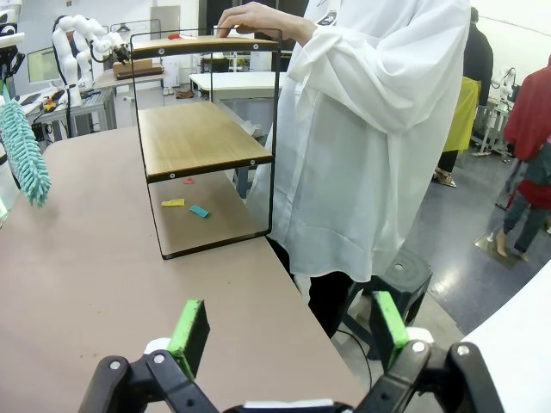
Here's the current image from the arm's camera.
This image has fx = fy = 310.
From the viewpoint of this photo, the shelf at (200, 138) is 0.545 m away.
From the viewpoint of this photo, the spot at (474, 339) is 0.395 m away.
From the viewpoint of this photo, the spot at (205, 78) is 2.049 m away.
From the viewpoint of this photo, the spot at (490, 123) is 3.446 m away.
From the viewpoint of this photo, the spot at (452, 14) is 0.333 m away.
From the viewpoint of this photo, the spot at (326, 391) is 0.334 m away.
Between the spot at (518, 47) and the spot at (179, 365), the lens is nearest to the spot at (179, 365).
